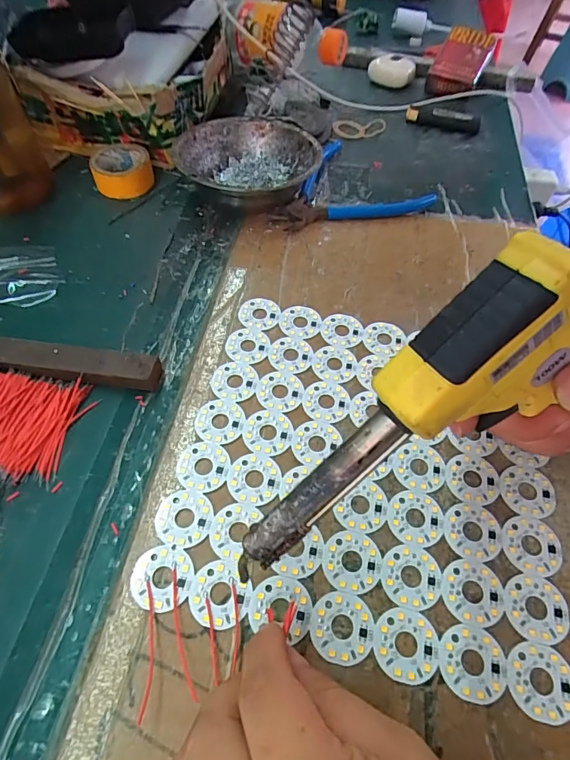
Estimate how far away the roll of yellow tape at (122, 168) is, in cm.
40.8
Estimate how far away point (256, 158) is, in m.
0.37
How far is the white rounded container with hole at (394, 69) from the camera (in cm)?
53.2
